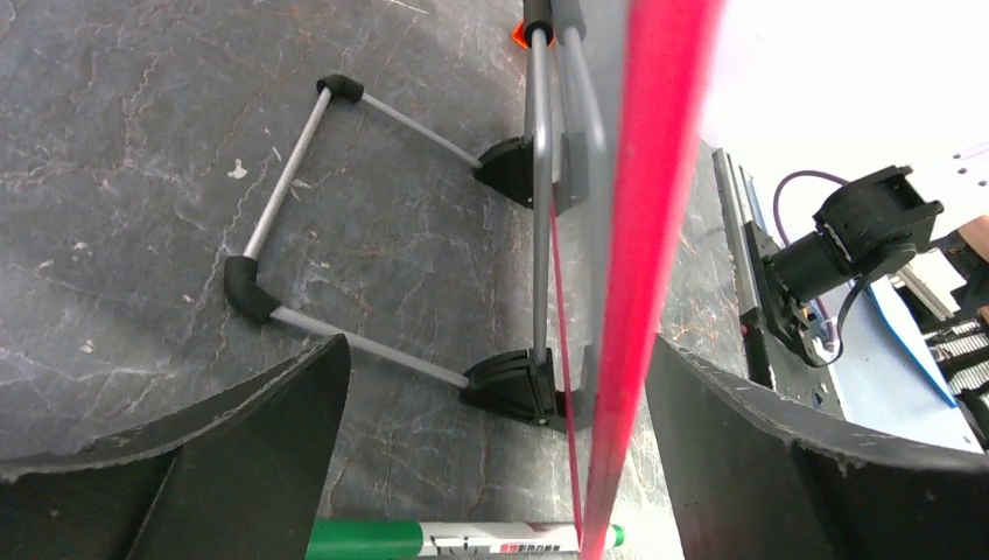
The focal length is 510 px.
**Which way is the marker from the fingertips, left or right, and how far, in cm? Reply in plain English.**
Laterally, the marker lies away from the gripper tips by 2.6 centimeters to the left.

